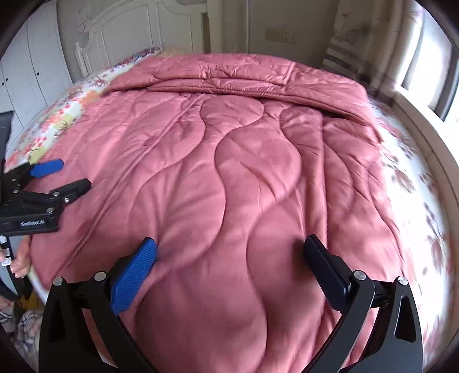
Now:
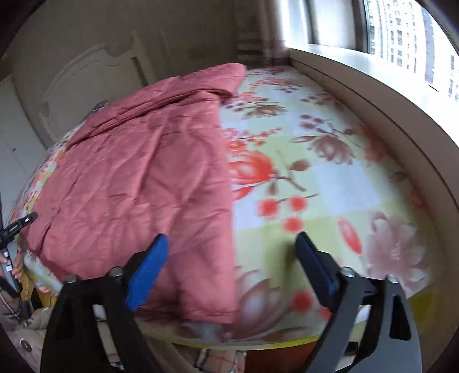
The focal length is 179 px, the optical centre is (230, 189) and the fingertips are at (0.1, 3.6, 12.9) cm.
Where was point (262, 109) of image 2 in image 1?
[399, 177]
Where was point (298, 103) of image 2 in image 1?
[418, 180]
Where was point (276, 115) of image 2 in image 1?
[410, 192]
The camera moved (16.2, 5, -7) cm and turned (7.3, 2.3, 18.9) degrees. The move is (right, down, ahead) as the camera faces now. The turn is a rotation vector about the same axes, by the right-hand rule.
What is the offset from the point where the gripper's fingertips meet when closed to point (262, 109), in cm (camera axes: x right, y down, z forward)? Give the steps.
Same point in image 1: (399, 177)
Lens distortion: too large to triangulate
Estimated depth: about 23.9 cm
Right of the camera: about 4.6 cm
Down from the camera: about -11.7 cm
Offset = (right, down, depth) - fingertips = (4.6, -11.7, 23.9) - (0.1, 3.6, 12.9) = (4.5, -15.3, 11.0) cm
If I closed now, would that point be between the fingertips? no
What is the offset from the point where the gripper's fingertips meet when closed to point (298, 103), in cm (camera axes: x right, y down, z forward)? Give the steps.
Same point in image 1: (418, 180)
Lens distortion: too large to triangulate
Estimated depth: about 23.8 cm
Right of the camera: about 10.4 cm
Down from the camera: about -13.4 cm
Offset = (right, down, depth) - fingertips = (10.4, -13.4, 23.8) - (0.1, 3.6, 12.9) = (10.3, -17.0, 10.9) cm
If I closed now, would that point be between the fingertips? no
